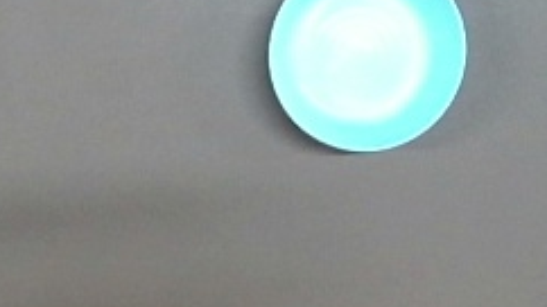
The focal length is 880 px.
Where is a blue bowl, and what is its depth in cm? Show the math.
Position in the image: (369, 44)
Endpoints: (270, 51), (464, 51)
Size in pixels = 464 − 270 = 194 px
Real size ≈ 12.3 cm
Depth = focal length × real size / size in pixels = 880 × 12.3 / 194 = 55.8 cm
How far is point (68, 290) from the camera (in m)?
0.618
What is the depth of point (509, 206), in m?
0.591
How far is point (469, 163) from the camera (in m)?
0.588
